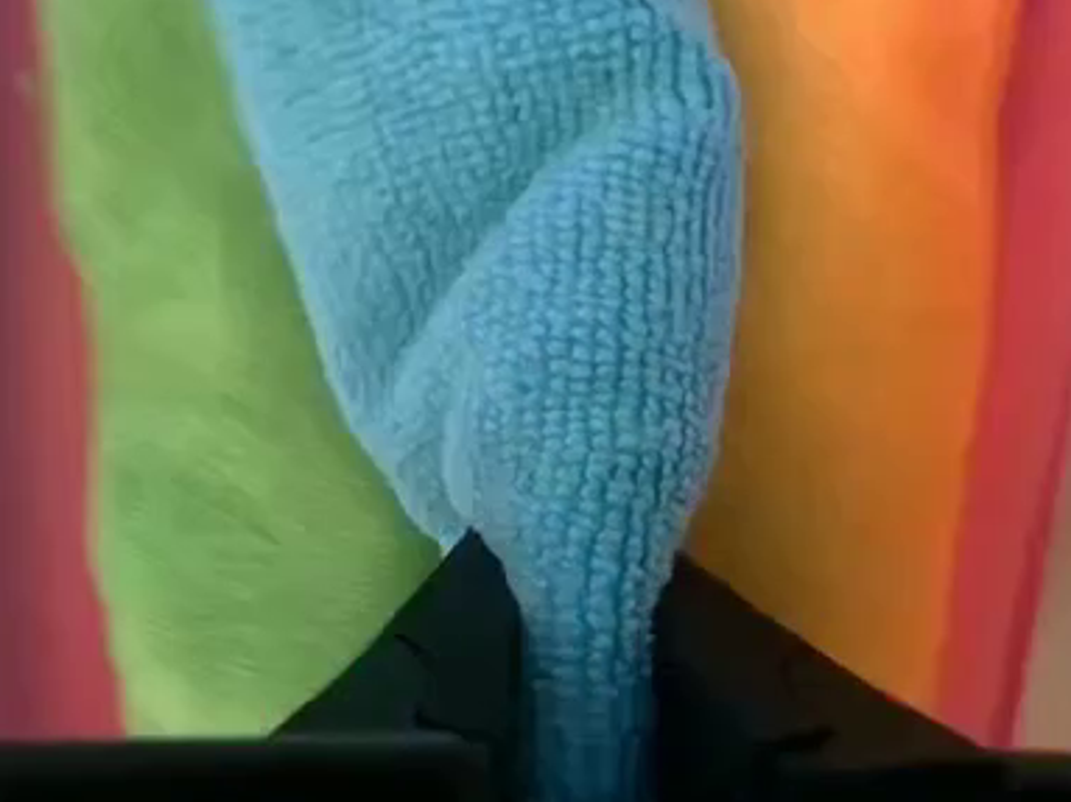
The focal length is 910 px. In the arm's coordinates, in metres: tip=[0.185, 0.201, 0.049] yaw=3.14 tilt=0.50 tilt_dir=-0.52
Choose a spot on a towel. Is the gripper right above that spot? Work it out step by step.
Towel: pixel (479, 68)
Going straight down, the gripper lands at: (686, 484)
Offset right in the picture ≈ -0.010 m
Offset up in the picture ≈ 0.058 m
Picture right, in the arm's axes = (cos(yaw), sin(yaw)) = (cos(3.14), sin(3.14)) = (-1.000, 0.002)
Picture up, in the arm's axes = (-sin(yaw), cos(yaw)) = (-0.002, -1.000)
Move = offset right * picture right + offset up * picture up = -0.010 * (-1.000, 0.002) + 0.058 * (-0.002, -1.000) = (0.010, -0.058) m
Goal = tip + move = (0.185, 0.201) + (0.010, -0.058) = (0.195, 0.143) m
Length of the move = sqrt(0.010^2 + (-0.058)^2) = 0.059 m
Lined up (within 0.02 m)? 0.059 >= 0.02, so no
